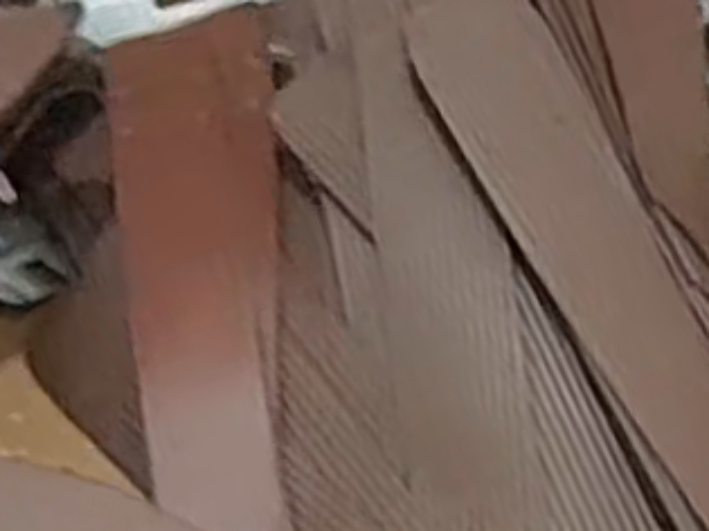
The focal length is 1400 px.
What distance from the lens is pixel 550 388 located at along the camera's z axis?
1.092 feet

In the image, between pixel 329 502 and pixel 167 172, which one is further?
pixel 167 172

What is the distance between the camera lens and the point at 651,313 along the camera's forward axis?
334mm

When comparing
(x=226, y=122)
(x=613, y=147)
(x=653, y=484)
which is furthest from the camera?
(x=226, y=122)

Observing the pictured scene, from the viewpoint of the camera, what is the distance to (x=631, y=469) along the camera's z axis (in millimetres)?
321

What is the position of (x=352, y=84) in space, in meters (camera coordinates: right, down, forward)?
(-0.001, -0.047, 0.366)

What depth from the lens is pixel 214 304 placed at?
360 mm

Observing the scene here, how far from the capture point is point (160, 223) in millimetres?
376

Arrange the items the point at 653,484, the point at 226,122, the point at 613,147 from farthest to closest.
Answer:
the point at 226,122, the point at 613,147, the point at 653,484

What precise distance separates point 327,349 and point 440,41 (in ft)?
0.27

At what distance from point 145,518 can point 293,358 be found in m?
0.11

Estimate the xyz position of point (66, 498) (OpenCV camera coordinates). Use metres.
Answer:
(-0.052, 0.042, 0.252)

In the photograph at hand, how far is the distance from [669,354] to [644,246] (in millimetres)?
29

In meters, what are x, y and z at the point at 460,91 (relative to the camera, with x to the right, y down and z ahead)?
(0.026, -0.043, 0.350)

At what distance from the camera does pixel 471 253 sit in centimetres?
34.8

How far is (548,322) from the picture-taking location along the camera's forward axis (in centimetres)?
33.7

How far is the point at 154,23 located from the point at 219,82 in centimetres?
3.1

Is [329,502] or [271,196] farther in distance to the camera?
[271,196]

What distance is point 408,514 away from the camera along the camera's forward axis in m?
0.33

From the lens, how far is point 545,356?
33.6 centimetres

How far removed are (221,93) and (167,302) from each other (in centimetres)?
7.1

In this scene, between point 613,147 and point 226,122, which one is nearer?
point 613,147

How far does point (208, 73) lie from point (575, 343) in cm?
14.0
